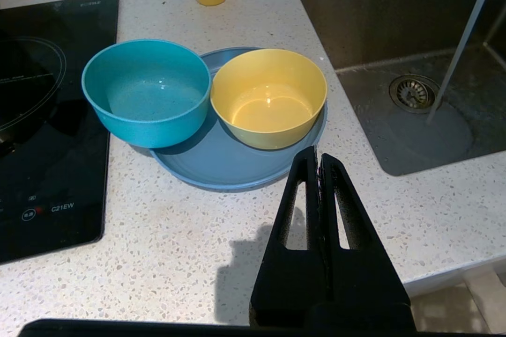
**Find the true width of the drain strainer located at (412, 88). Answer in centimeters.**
It measures about 9.7 centimeters.

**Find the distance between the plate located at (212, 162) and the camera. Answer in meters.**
Somewhere near 0.322 meters.

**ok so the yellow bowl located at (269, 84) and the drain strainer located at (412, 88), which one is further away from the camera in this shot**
It's the drain strainer.

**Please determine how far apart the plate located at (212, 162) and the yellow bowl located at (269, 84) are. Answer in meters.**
Around 0.116 meters.

